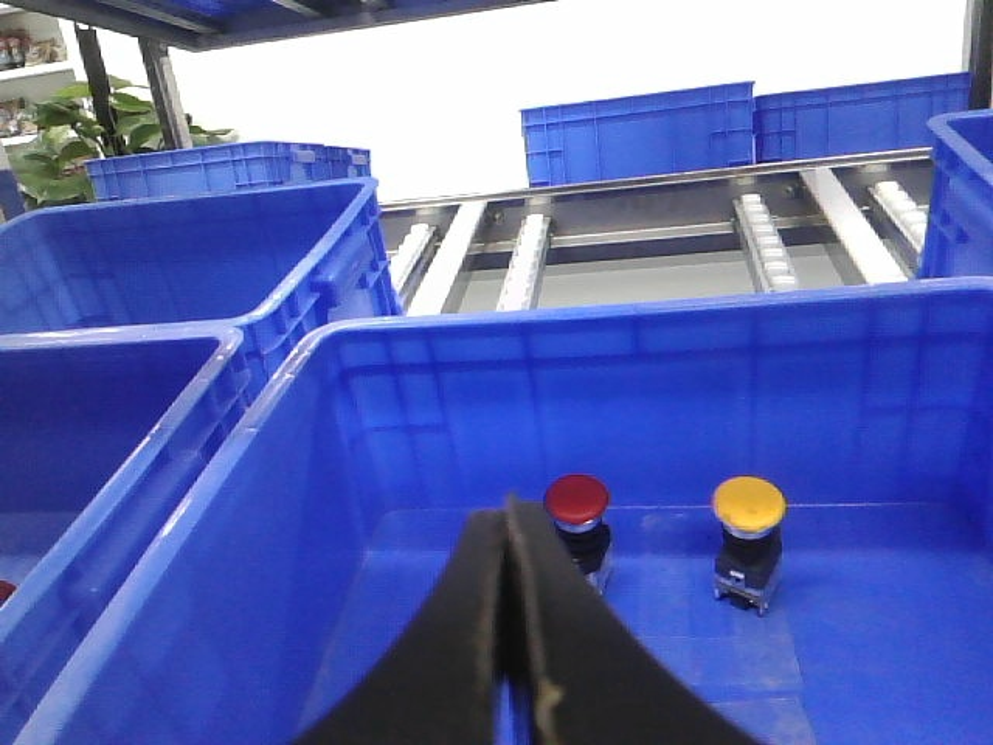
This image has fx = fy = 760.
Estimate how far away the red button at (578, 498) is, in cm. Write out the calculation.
Physical span ≈ 3.8 cm
Opposite edges: (545, 498), (608, 498)
Span in pixels = 608 - 545 = 63 px
Depth = focal length × physical span / span in pixels = 760 × 3.8 / 63 = 45.8 cm
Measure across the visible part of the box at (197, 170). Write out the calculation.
Physical span ≈ 67.3 cm
Opposite edges: (92, 181), (368, 153)
Span in pixels = √((368 - 92)² + (181 - 153)²) = 277 px
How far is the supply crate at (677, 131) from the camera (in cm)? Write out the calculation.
Physical span ≈ 41.6 cm
Opposite edges: (527, 150), (752, 122)
Span in pixels = √((752 - 527)² + (150 - 122)²) = 227 px
Depth = focal length × physical span / span in pixels = 760 × 41.6 / 227 = 139.3 cm
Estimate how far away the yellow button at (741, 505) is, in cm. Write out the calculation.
Physical span ≈ 3.9 cm
Opposite edges: (712, 505), (785, 505)
Span in pixels = 785 - 712 = 73 px
Depth = focal length × physical span / span in pixels = 760 × 3.9 / 73 = 40.6 cm
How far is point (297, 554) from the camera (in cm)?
44.6
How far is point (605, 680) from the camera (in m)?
0.070
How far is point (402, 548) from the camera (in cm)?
54.4
